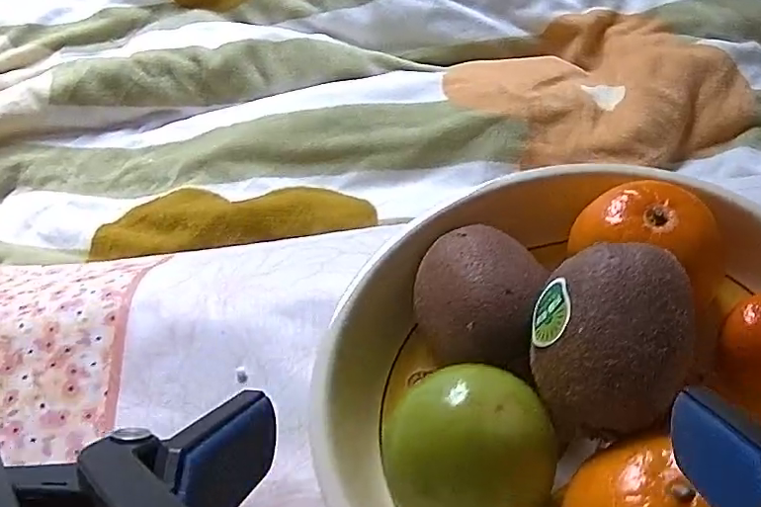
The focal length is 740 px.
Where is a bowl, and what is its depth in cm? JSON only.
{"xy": [372, 352], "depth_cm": 26.3}
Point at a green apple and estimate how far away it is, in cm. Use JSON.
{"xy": [470, 442], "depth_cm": 20.1}
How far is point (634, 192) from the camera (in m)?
0.269
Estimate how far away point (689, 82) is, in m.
0.653
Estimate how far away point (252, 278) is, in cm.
31.9
